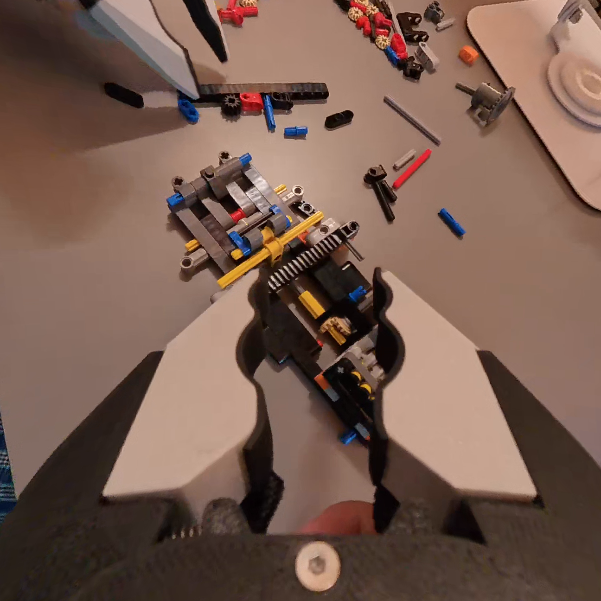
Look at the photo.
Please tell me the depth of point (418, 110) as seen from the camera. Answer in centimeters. approximately 29.3cm
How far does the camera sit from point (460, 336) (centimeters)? approximately 9.5cm
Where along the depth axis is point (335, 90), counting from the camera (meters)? approximately 0.282m
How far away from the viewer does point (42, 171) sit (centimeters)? approximately 21.9cm
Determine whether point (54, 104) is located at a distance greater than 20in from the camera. no
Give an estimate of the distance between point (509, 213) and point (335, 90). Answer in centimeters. approximately 16.2cm
